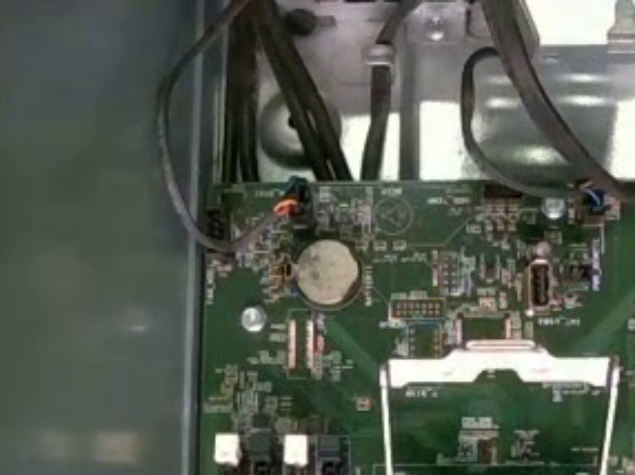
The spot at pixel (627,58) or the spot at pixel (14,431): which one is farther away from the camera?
spot at pixel (627,58)

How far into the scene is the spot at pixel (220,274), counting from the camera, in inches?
11.2

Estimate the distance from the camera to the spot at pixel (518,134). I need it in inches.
11.5

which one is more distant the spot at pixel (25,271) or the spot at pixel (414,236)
spot at pixel (414,236)

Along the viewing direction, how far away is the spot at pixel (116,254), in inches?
8.7

